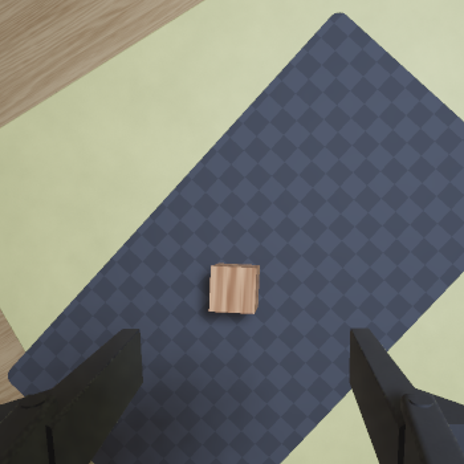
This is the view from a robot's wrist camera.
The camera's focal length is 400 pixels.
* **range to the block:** 0.329 metres
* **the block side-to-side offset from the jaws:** left 0.024 metres
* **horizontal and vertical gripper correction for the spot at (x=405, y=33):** right 0.124 metres, then up 0.184 metres
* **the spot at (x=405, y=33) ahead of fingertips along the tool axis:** 0.261 metres
